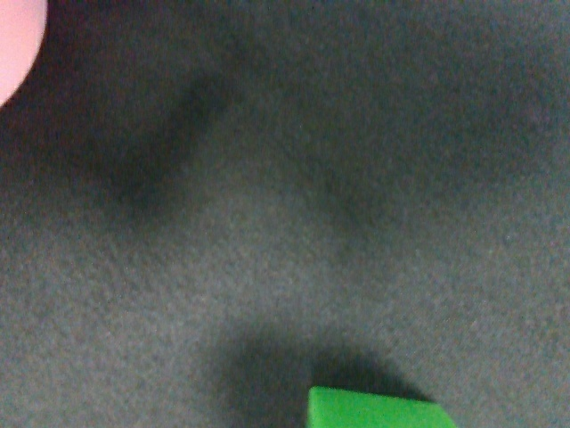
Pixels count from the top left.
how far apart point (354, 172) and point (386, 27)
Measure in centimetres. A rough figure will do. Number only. 4
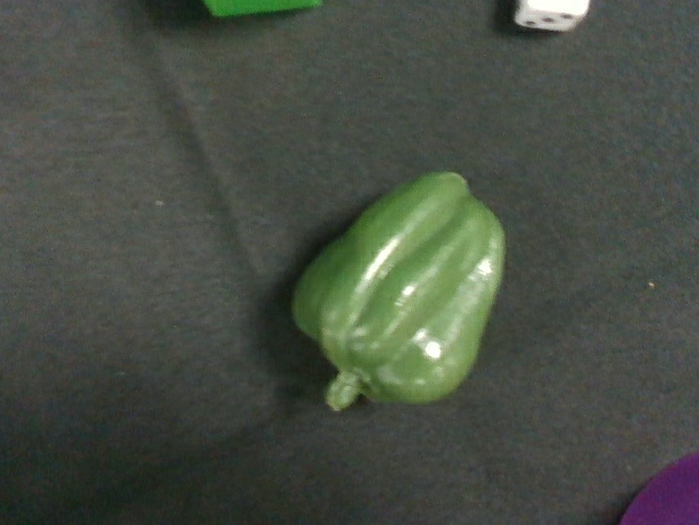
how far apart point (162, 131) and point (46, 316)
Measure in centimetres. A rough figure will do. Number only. 6
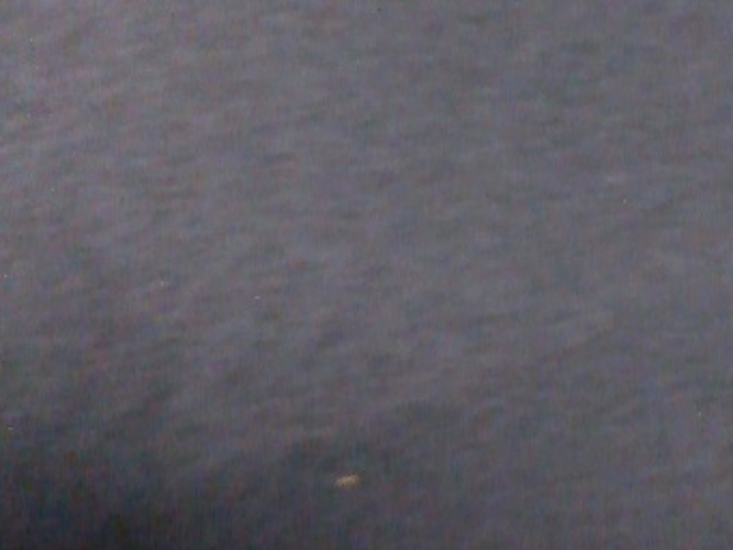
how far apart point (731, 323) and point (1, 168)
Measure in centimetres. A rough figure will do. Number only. 9
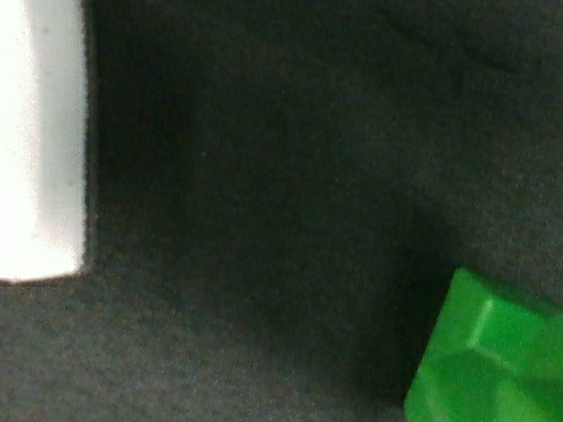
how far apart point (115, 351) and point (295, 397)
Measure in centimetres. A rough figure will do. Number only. 4
